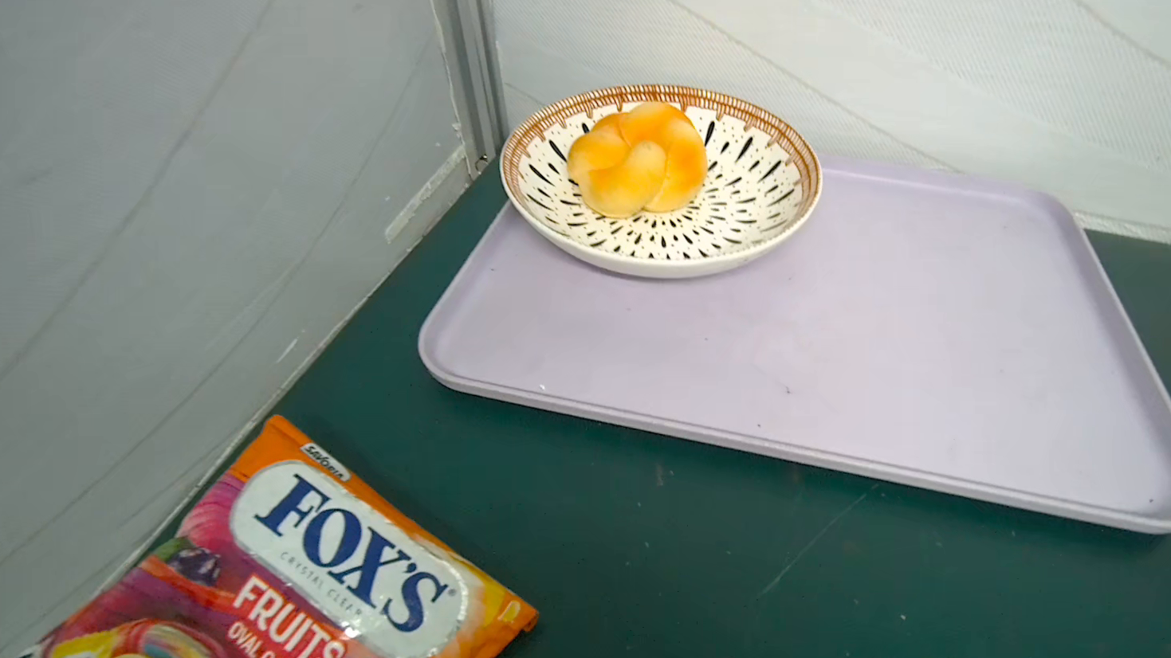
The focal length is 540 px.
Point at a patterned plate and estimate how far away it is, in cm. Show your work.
Location: (757, 197)
Edge pixels: (504, 181), (821, 181)
Span in pixels = 821 - 504 = 317 px
Real span ≈ 19.5 cm
Distance = focal length · real span / span in pixels = 540 · 19.5 / 317 = 33.2 cm
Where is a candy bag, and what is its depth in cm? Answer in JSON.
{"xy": [295, 581], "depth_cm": 18.7}
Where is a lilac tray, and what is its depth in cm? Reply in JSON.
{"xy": [922, 350], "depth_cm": 29.5}
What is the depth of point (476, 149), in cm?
47.0
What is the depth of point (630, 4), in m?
0.389
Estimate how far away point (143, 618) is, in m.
0.174
